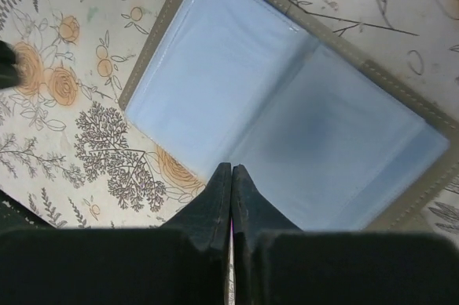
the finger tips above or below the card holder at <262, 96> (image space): below
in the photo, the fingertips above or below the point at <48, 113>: below
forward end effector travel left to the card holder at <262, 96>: 34 millimetres
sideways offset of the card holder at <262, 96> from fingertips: right: 14 millimetres
